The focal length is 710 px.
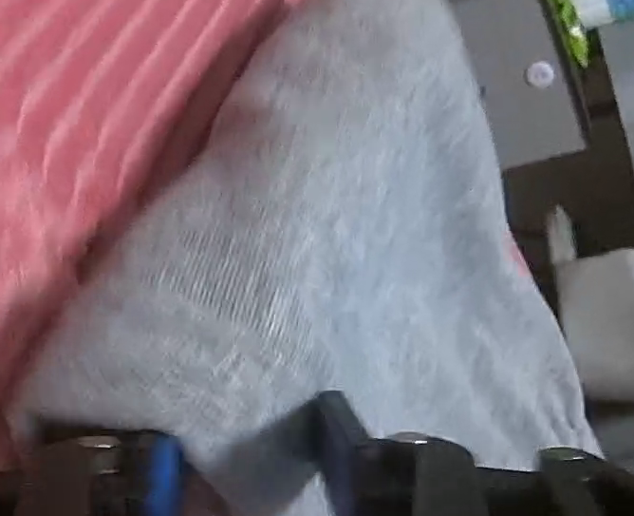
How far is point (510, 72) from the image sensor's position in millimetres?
1356

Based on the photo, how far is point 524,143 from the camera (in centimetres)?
145.6

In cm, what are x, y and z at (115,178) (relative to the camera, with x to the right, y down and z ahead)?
(-5.2, -2.1, 17.9)

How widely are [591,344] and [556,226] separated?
28.3 centimetres

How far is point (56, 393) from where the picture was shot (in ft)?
0.41

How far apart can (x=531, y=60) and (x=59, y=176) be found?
1318mm

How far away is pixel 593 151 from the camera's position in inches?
59.22

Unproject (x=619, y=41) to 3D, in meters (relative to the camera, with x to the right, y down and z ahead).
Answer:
(0.701, -0.487, 1.486)

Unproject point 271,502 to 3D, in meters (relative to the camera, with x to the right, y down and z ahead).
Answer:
(-0.008, 0.048, 0.136)

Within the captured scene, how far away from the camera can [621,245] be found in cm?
162.6

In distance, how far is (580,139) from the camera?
55.96 inches

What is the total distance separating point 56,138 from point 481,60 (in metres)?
1.30

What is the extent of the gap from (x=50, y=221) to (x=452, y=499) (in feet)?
0.37

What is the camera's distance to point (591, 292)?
1.48 m

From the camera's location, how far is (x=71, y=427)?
12.3cm

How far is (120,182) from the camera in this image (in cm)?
18.1
